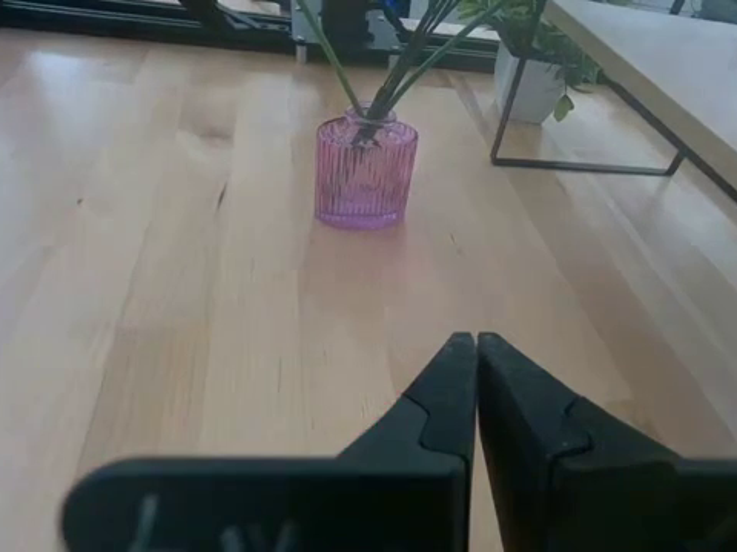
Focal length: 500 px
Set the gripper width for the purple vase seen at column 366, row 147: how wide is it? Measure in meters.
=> 0.060
